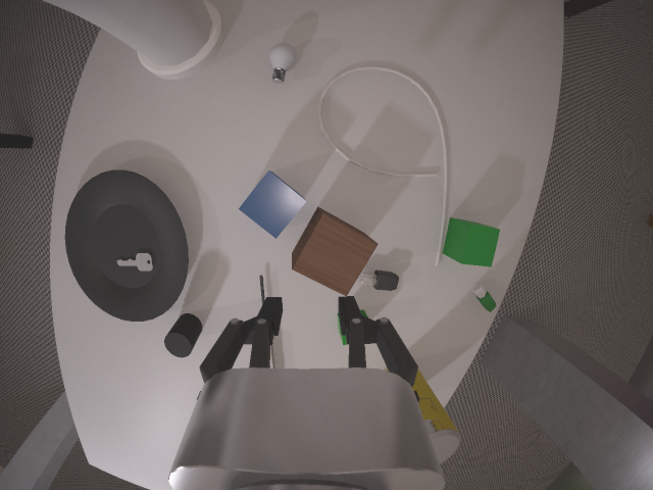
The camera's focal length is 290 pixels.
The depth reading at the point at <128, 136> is 0.237 metres.
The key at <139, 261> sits 0.261 metres from the camera.
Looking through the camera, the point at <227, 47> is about 0.230 metres away.
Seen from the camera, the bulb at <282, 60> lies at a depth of 0.222 metres.
